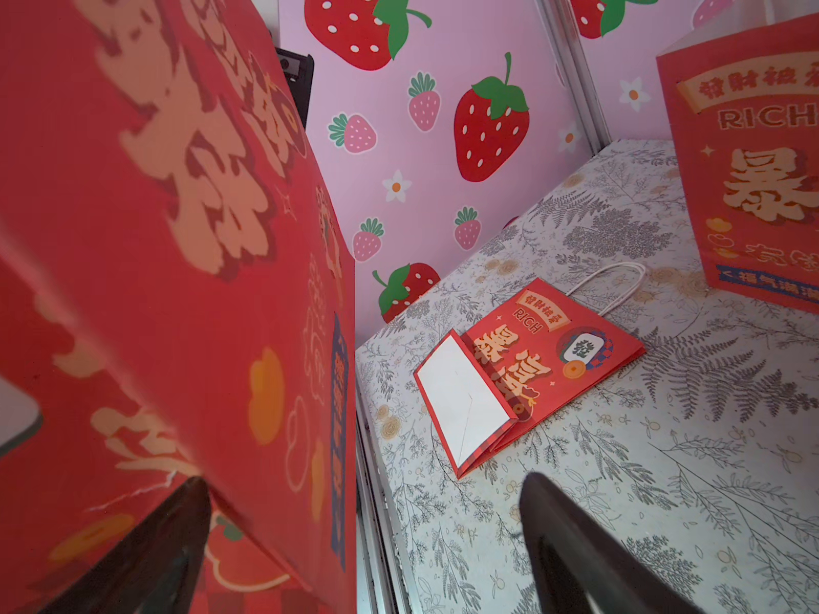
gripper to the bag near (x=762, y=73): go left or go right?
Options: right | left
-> right
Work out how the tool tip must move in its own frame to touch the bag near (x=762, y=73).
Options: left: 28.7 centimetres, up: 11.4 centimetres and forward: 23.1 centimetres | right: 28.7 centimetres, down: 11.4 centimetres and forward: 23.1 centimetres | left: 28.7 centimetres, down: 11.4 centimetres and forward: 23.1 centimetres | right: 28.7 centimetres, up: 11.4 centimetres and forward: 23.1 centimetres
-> right: 28.7 centimetres, up: 11.4 centimetres and forward: 23.1 centimetres
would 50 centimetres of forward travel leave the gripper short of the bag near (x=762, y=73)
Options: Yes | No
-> No
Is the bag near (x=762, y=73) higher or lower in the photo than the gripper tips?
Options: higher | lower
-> higher
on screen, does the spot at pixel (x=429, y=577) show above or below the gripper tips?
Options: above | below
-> below
